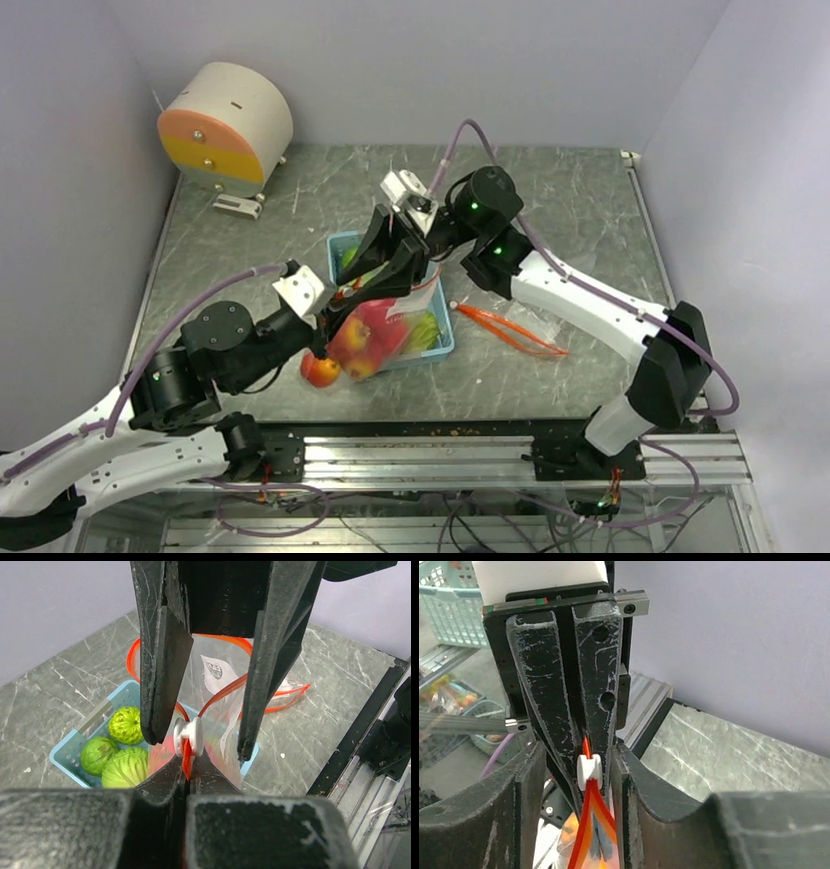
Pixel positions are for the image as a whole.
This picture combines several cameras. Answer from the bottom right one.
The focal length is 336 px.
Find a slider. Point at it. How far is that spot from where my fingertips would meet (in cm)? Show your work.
Where the fingertips would meet: pixel (584, 744), depth ≈ 14.9 cm
Slider: pixel (587, 770), depth ≈ 15.6 cm
Forward = object depth - fingertip depth = 15.6 - 14.9 = 0.7 cm
Right of the fingertips ≈ 0.1 cm
Down from the fingertips ≈ 1.3 cm
Straight-line distance = sqrt(forward^2 + right^2 + down^2) = sqrt(0.7^2 + 0.1^2 + 1.3^2) = 1.5 cm
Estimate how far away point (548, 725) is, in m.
0.160
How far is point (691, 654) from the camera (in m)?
0.657
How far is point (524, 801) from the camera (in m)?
0.082
